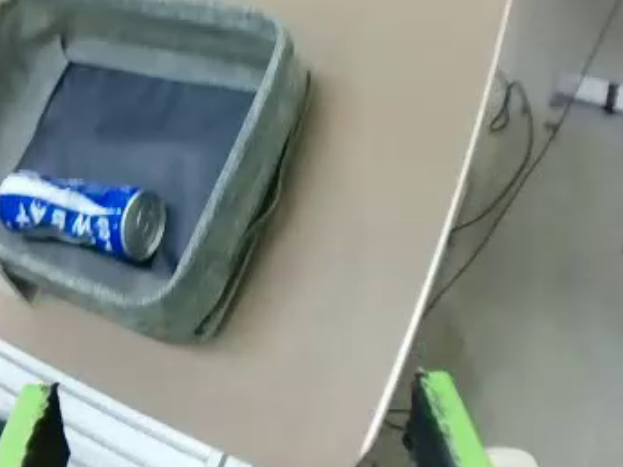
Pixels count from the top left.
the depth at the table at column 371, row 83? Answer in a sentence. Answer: From where the picture was taken, the table at column 371, row 83 is about 48.1cm away.
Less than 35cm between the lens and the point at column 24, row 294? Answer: nope
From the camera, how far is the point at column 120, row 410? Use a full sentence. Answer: The distance from the camera to the point at column 120, row 410 comes out to 58.7cm.
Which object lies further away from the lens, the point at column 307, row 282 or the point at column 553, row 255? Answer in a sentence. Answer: As for the point at column 307, row 282 and the point at column 553, row 255, the farther away is the point at column 553, row 255.
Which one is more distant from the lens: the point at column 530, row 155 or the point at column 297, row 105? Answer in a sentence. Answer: Depth comparison of the point at column 530, row 155 and the point at column 297, row 105: the farther is the point at column 530, row 155.
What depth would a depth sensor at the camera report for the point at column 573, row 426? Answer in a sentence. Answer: The camera sees the point at column 573, row 426 at a depth of 114.4cm.
